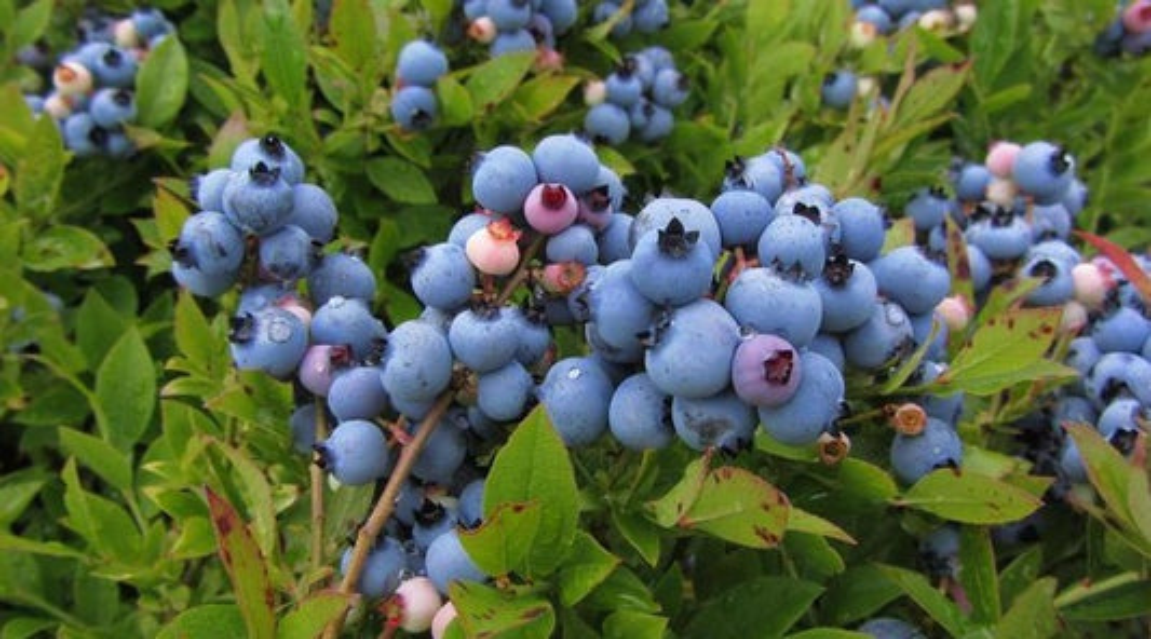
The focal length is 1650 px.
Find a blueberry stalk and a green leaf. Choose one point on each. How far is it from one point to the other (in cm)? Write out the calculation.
Blueberry stalk: pixel (318, 491), depth: about 19.2 cm
Green leaf: pixel (540, 484), depth: about 17.0 cm
Gap across the image: about 2.6 cm
Depth gap = 19.2 - 17.0 = 2.2 cm
Straight-line distance = sqrt(gap across the image^2 + depth gap^2) = sqrt(2.6^2 + 2.2^2) = 3.4 cm
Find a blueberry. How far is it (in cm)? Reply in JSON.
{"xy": [692, 350], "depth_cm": 16.3}
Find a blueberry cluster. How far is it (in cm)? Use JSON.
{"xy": [100, 80], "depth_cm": 28.3}
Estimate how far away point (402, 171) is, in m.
0.252
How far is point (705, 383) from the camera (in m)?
0.164
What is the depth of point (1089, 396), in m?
0.221
